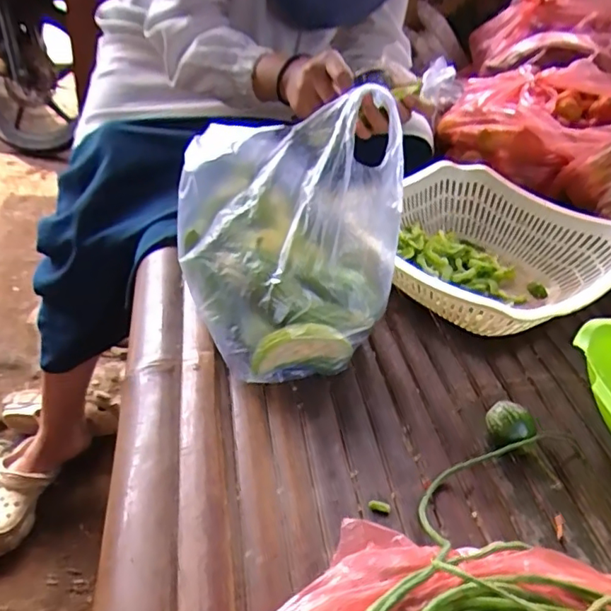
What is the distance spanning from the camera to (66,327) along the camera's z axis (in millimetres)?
895

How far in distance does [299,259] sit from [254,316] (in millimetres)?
65

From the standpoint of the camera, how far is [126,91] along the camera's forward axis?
864 millimetres

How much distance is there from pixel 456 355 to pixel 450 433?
4.32 inches

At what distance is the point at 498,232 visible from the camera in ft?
2.549

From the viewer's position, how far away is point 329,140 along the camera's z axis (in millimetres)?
487

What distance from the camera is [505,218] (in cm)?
77.7

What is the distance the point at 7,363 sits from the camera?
1.255 metres

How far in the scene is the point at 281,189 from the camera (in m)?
0.503

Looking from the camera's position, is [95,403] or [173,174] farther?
[95,403]

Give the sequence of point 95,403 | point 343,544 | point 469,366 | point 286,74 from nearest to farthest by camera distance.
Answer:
point 343,544 → point 469,366 → point 286,74 → point 95,403

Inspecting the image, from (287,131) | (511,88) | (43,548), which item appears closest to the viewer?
(287,131)

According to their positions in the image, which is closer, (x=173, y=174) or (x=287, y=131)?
(x=287, y=131)

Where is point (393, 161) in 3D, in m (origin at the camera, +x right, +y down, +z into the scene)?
(0.078, -0.128, 0.495)

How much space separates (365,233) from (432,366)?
0.157m

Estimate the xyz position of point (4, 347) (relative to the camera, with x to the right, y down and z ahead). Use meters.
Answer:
(-0.732, 0.102, 1.351)

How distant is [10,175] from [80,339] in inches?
46.71

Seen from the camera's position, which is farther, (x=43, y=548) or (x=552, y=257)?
(x=43, y=548)

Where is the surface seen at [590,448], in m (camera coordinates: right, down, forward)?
(0.256, 0.129, 0.500)

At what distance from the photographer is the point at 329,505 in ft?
1.402

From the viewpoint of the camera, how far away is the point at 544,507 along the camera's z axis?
44.9cm

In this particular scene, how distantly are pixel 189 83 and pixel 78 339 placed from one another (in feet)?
1.446

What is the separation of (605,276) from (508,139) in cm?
29.1
